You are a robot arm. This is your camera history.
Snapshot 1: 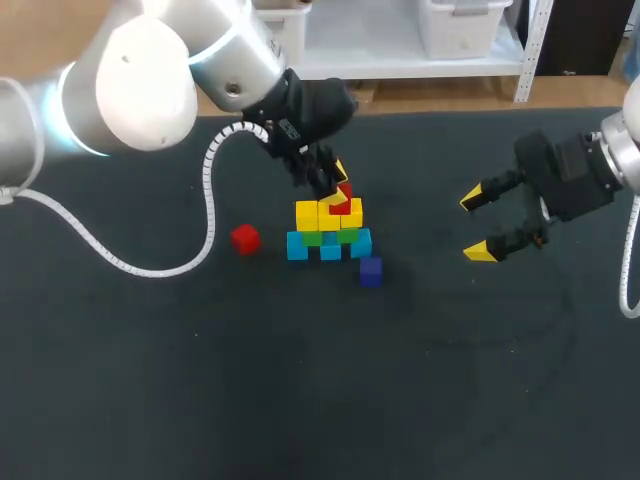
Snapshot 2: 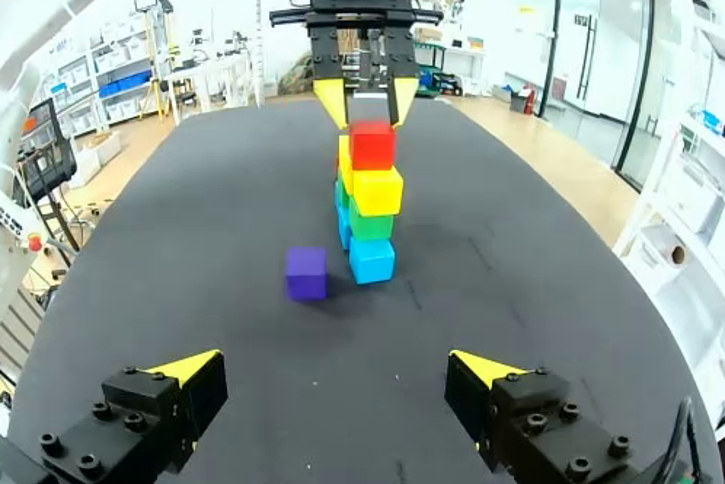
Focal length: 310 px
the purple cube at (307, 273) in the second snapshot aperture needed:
3.0 centimeters
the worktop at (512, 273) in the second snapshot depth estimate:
26.7 centimeters
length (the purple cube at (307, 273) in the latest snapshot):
4.3 centimeters
